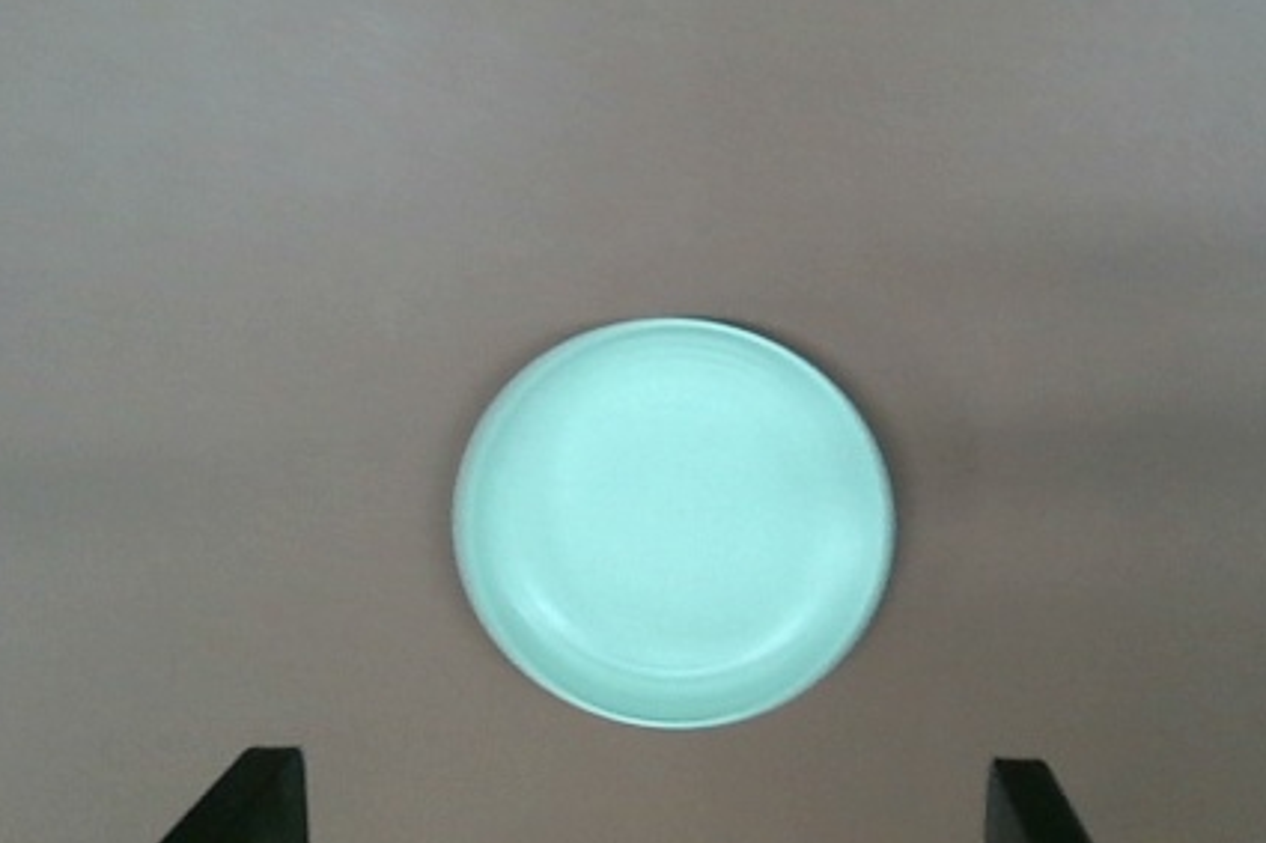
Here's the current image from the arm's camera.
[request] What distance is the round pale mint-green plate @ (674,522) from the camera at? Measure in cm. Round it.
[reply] About 56 cm
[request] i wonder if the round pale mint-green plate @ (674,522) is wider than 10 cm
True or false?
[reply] True
